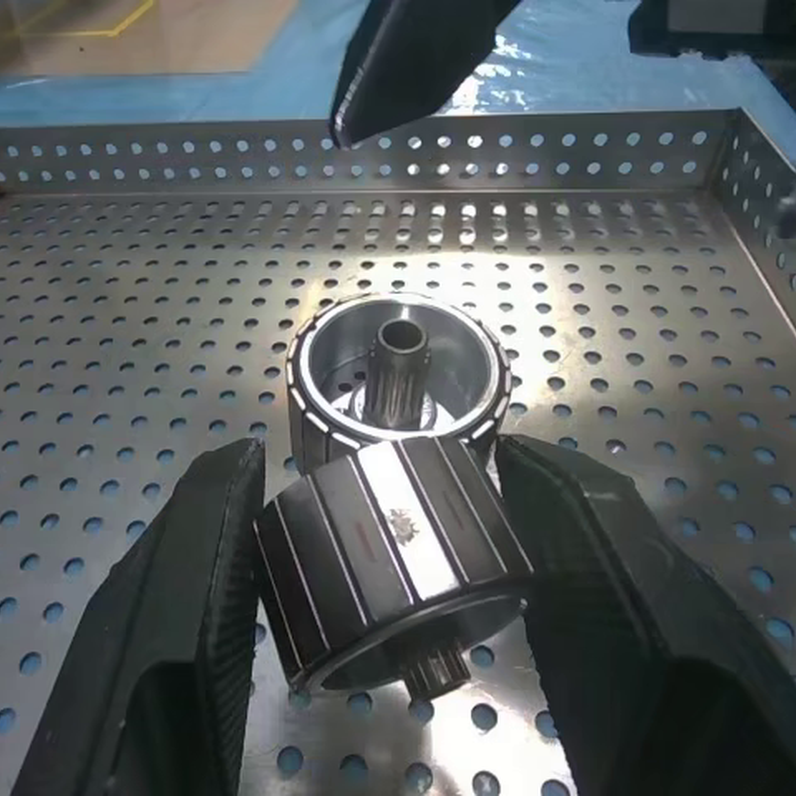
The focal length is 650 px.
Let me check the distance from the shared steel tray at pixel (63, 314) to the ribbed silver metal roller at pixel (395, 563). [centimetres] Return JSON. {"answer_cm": 25.1}
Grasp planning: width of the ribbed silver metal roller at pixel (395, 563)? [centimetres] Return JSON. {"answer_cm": 3.4}
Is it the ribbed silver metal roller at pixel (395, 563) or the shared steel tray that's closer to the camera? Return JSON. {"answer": "ribbed silver metal roller"}
